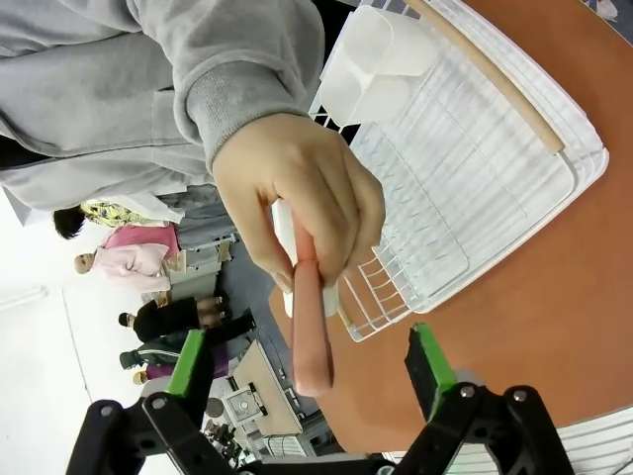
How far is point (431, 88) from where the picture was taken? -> roughly 0.474 metres
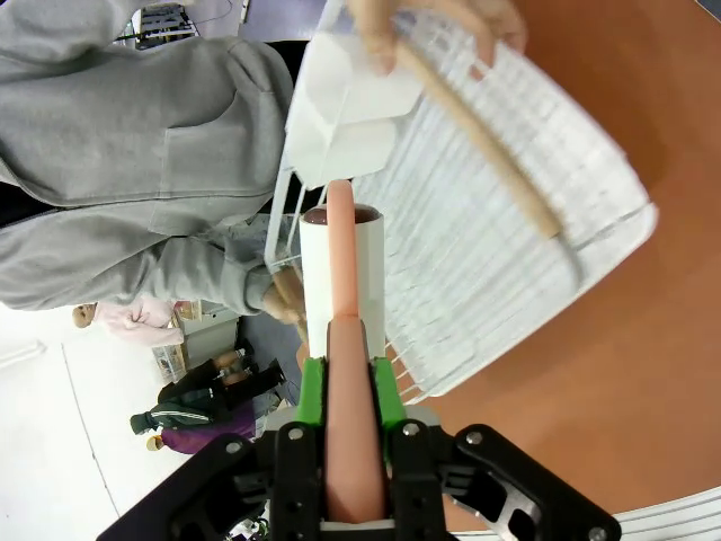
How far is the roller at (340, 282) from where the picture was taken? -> roughly 0.181 metres
